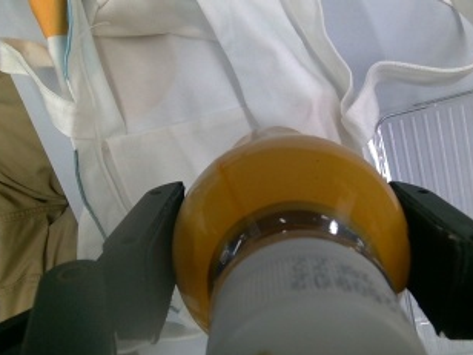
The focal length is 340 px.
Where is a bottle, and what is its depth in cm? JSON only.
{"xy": [292, 238], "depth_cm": 6.7}
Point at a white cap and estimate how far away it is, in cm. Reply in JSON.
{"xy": [307, 312], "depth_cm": 5.0}
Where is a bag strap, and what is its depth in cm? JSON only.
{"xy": [387, 71], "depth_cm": 23.0}
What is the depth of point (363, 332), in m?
0.05
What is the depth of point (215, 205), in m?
0.08
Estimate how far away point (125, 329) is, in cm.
7.3
